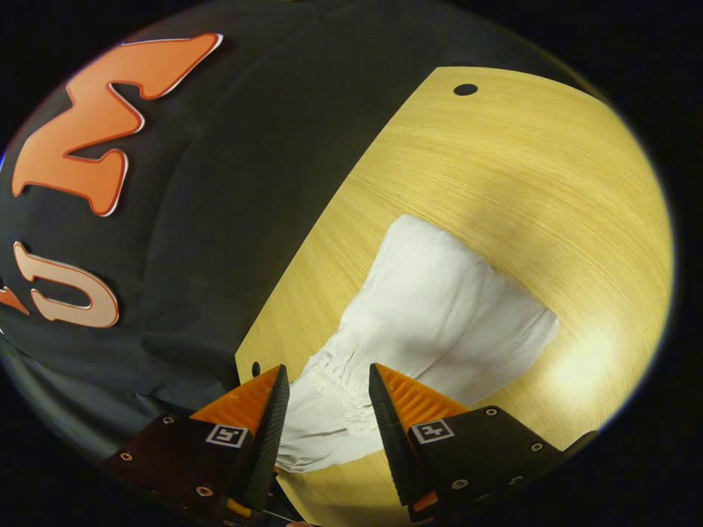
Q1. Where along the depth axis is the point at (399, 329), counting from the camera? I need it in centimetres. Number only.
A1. 24.6

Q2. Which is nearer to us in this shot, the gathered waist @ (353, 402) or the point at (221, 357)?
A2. gathered waist @ (353, 402)

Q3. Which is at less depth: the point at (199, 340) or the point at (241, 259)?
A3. point at (241, 259)

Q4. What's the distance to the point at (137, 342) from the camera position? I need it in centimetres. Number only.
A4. 41.3

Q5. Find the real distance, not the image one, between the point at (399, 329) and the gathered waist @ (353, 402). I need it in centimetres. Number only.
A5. 12.0

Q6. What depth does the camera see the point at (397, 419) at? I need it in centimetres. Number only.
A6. 8.1

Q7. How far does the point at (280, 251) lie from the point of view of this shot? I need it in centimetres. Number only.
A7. 48.7

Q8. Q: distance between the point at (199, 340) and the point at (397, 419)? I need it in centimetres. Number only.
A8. 66.5

